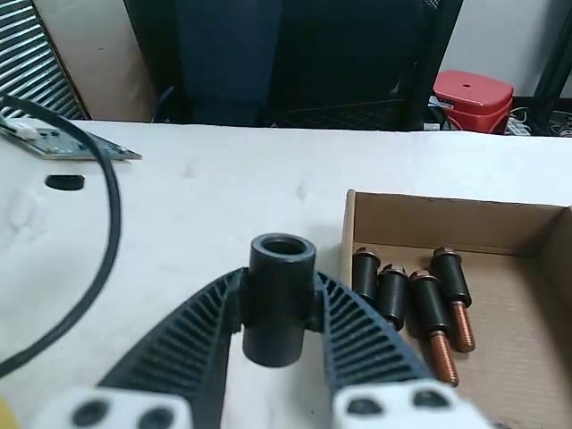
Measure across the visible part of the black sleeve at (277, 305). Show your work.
Real span ≈ 4.4 cm
Opposite edges: (277, 233), (277, 367)
Span in the image = 367 - 233 = 134 px
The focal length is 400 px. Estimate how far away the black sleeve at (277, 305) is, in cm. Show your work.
Distance from the camera = focal length × real span / span in the image = 400 × 4.4 / 134 = 13.1 cm
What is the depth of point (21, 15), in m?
0.94
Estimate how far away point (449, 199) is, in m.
0.28
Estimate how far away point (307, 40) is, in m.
0.56
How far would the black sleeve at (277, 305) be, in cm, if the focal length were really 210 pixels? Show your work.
Distance from the camera = focal length × real span / span in the image = 210 × 4.4 / 134 = 6.9 cm
